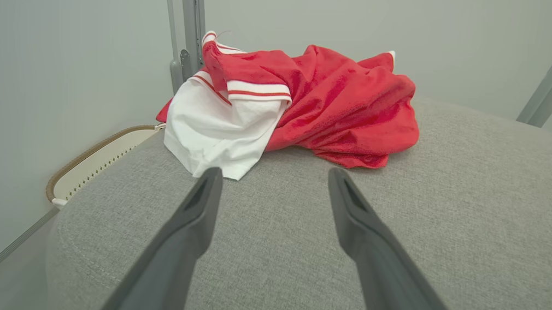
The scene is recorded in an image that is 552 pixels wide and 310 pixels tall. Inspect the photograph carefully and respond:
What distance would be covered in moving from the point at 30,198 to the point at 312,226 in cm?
55.7

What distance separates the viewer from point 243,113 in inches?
9.13

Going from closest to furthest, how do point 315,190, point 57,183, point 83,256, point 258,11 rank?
point 83,256, point 315,190, point 57,183, point 258,11

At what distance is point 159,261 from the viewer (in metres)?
0.067

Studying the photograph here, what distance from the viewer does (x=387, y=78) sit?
0.248 metres

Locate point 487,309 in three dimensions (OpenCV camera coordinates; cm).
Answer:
(13.6, 9.9, 16.7)

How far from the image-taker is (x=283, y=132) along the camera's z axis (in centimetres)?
24.5

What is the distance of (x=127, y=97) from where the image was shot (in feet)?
2.080

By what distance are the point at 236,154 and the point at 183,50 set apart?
2.158 ft

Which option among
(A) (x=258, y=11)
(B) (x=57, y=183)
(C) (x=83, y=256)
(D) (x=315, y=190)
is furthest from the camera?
(A) (x=258, y=11)

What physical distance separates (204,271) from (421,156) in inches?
9.43

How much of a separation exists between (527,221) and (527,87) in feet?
1.735

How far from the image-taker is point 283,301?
6.34 inches

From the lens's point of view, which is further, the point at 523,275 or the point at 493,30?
the point at 493,30

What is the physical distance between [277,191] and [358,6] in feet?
1.876

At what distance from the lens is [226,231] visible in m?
0.195

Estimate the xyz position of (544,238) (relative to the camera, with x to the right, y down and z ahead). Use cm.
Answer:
(21.5, 6.7, 21.0)

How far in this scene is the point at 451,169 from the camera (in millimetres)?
269

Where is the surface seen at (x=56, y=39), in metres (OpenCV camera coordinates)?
(-0.376, -0.199, 0.436)

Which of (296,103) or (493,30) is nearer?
(296,103)

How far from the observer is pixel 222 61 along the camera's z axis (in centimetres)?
23.3

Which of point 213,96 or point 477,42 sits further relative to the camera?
point 477,42

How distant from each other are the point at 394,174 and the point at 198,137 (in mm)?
186
